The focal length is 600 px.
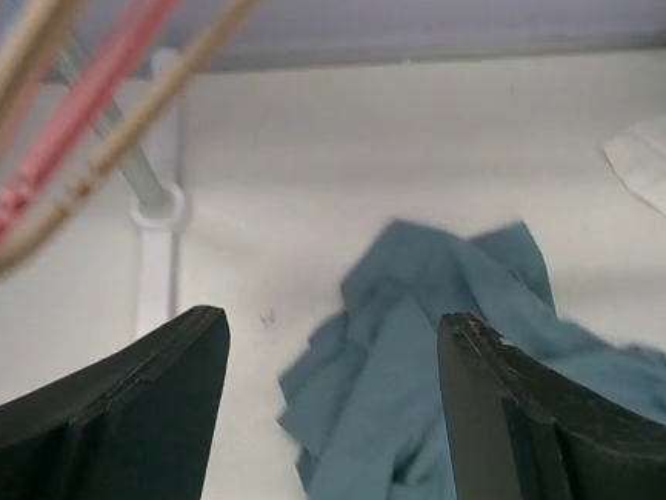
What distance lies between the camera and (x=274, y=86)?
68.4 cm

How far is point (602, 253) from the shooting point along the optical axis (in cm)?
61.0

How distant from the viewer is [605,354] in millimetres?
519

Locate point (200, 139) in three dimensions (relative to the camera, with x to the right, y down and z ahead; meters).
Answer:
(-0.144, -0.121, 0.662)

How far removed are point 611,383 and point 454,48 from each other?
411 mm

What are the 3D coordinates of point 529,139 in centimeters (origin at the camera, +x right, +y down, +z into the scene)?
(21.7, -12.2, 65.5)

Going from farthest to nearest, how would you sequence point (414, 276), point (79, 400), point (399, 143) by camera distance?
point (399, 143) > point (414, 276) > point (79, 400)

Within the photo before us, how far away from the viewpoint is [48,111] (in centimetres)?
67.8

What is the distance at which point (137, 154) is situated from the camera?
0.509 m

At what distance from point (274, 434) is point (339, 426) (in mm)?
75

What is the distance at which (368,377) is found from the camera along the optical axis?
1.744ft

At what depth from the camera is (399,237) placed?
60.3cm

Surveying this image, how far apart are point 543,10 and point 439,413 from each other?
463 millimetres

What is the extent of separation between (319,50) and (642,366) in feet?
1.567

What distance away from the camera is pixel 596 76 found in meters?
0.682

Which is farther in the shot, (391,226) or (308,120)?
(308,120)

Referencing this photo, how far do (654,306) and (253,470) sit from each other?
422mm

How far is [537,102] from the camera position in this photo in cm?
67.1

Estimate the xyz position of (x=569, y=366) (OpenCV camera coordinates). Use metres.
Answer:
(0.205, 0.101, 0.512)

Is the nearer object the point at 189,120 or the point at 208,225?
the point at 208,225

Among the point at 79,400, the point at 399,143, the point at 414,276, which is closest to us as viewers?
the point at 79,400

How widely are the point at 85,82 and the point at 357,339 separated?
1.138ft

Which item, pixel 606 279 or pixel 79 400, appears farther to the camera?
pixel 606 279
